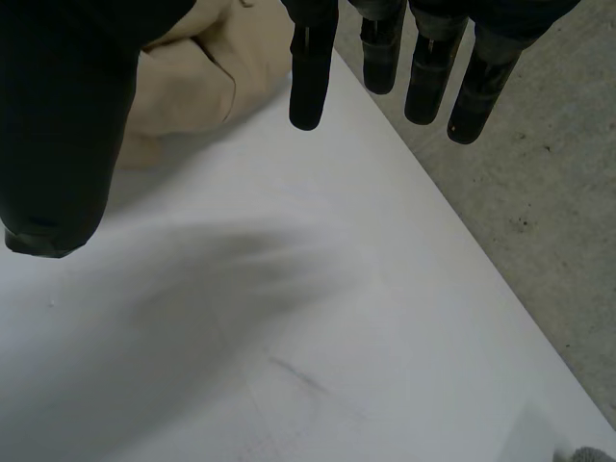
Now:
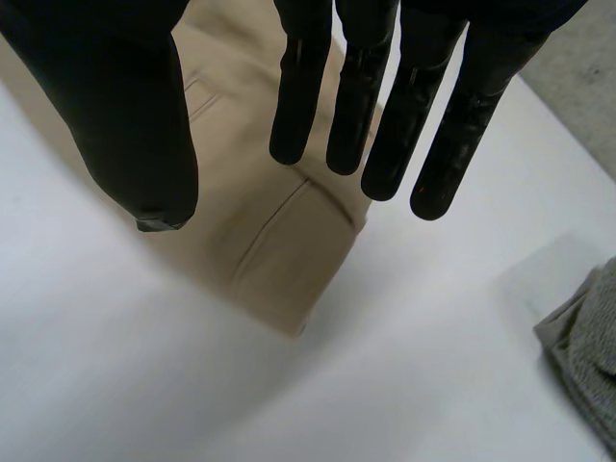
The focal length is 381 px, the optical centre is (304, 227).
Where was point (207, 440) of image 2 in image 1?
out of view
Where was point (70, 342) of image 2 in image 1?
out of view
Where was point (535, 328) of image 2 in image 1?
out of view
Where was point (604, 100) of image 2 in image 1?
[532, 250]
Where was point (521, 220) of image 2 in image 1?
[485, 398]
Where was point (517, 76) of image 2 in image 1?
[453, 212]
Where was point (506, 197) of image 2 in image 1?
[468, 366]
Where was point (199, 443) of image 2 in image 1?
out of view
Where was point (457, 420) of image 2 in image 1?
out of view
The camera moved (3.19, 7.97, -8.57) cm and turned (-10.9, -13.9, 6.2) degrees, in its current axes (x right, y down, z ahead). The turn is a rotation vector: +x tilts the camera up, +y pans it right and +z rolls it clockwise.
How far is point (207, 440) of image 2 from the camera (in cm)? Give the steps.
Same point in image 1: out of view, so can't triangulate
Estimated depth ≈ 19.3 cm
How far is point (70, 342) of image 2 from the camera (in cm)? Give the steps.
Same point in image 1: out of view, so can't triangulate
Estimated depth ≈ 19.0 cm
